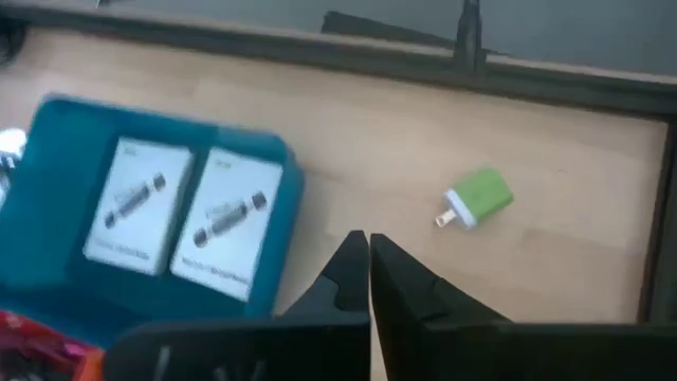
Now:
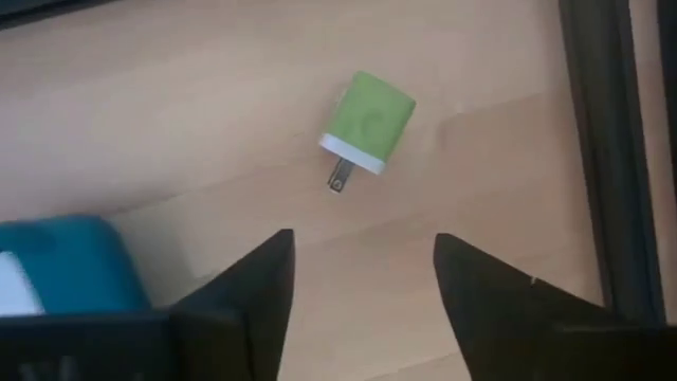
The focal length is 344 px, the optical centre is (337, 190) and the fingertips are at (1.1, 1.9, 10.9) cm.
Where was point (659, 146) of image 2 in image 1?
out of view
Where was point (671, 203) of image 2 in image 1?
out of view
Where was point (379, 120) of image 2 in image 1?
[485, 195]
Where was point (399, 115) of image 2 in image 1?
[498, 201]
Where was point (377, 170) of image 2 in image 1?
[469, 225]
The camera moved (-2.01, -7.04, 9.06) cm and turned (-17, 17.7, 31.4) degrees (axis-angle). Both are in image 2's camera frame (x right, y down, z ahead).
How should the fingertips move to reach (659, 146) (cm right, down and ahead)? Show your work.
Match in image 1: out of view, so can't triangulate
Depth by eye ≈ 19.0 cm
Right of the camera ≈ 18.0 cm
Down from the camera ≈ -2.4 cm
Offset = (right, down, depth) − fingertips = (18.0, -2.4, 19.0) − (1.1, 1.9, 10.9) = (16.9, -4.3, 8.1) cm
Between the fingers? no
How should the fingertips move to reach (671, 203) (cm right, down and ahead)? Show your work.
Match in image 1: out of view, so can't triangulate
Depth by eye ≈ 19.6 cm
Right of the camera ≈ 19.2 cm
Down from the camera ≈ 0.8 cm
Offset = (right, down, depth) − fingertips = (19.2, 0.8, 19.6) − (1.1, 1.9, 10.9) = (18.1, -1.1, 8.7) cm
Between the fingers? no
